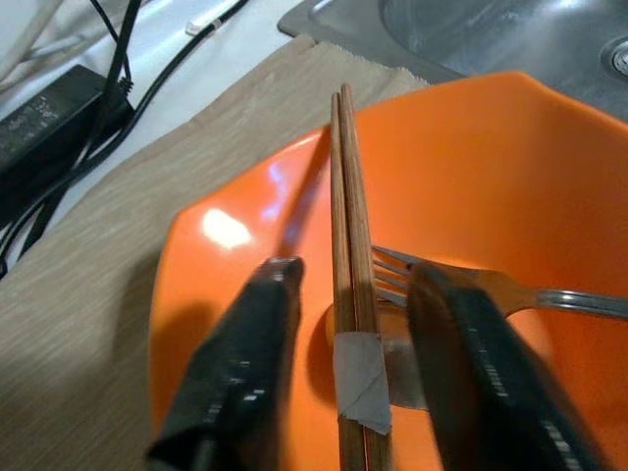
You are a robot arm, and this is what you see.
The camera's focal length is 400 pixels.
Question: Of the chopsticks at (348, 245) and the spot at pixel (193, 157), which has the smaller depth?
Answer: The chopsticks at (348, 245) is nearer.

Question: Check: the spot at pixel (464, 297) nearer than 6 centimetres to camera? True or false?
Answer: false

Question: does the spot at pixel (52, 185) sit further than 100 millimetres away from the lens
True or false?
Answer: true

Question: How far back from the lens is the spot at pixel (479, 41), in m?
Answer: About 0.457 metres from the camera.

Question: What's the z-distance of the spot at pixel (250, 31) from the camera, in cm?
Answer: Somewhere near 35.0 centimetres.

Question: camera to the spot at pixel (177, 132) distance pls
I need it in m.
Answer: Its depth is about 0.292 metres.

